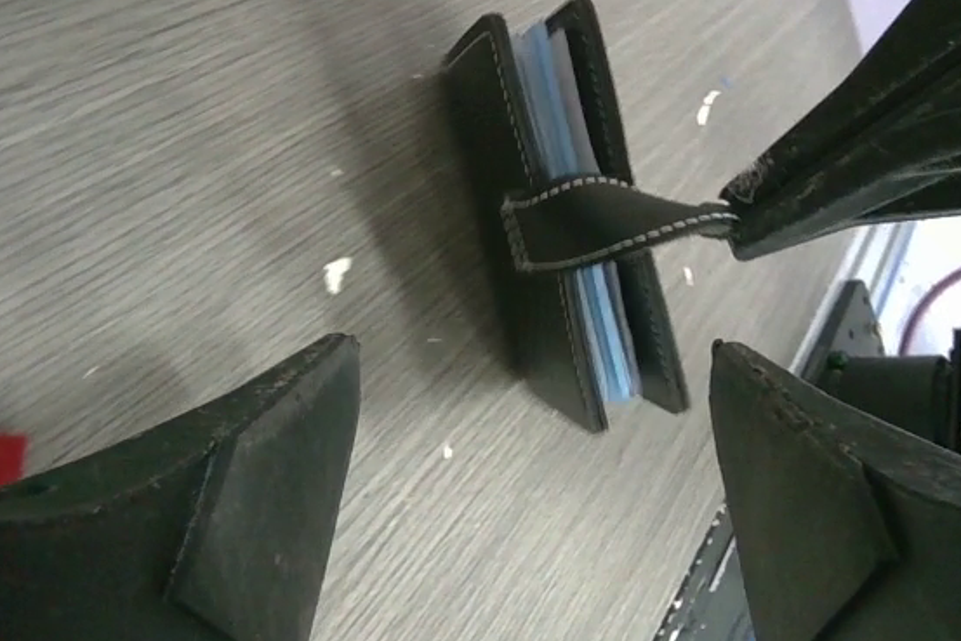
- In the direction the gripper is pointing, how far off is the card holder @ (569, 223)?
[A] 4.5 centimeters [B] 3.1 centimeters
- B
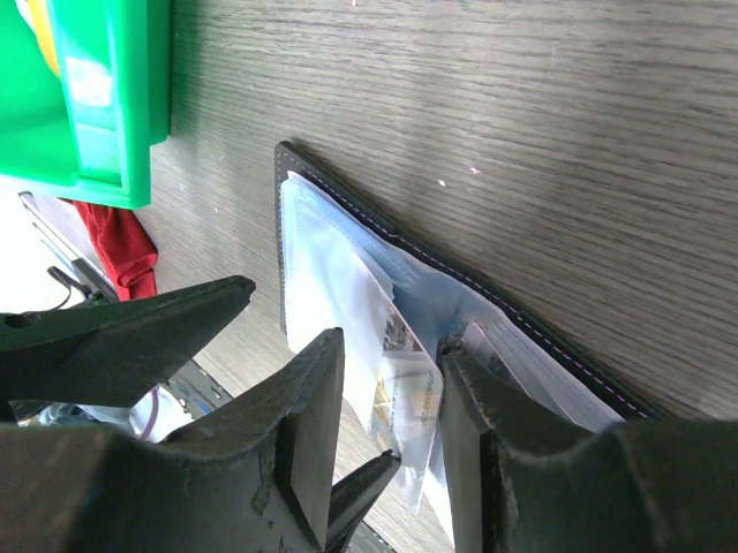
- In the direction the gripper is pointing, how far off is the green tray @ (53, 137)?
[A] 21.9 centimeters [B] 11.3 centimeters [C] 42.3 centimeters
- B
